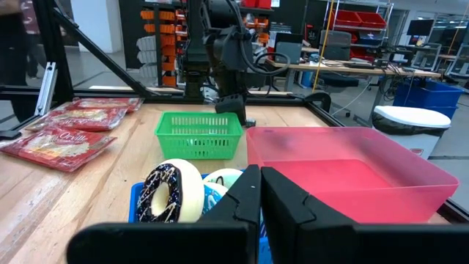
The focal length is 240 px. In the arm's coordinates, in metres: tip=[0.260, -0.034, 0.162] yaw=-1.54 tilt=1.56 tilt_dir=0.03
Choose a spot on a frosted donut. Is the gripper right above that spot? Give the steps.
Frosted donut: pixel (170, 204)
Going straight down, the gripper lands: below the picture
Offset right in the picture ≈ -0.065 m
Offset up in the picture ≈ 0.081 m
Picture right, in the arm's axes = (cos(yaw), sin(yaw)) = (cos(-1.54), sin(-1.54)) = (0.031, -1.000)
Picture up, in the arm's axes = (-sin(yaw), cos(yaw)) = (1.000, 0.031)
Move = offset right × picture right + offset up × picture up = -0.065 × (0.031, -1.000) + 0.081 × (1.000, 0.031) = (0.079, 0.068) m
New position = tip + move = (0.260, -0.034) + (0.079, 0.068) = (0.339, 0.034) m
Distance to move = √(0.079² + 0.068²) = 0.104 m
Lined up (within 0.02 m)? 0.104 ≥ 0.02, so no
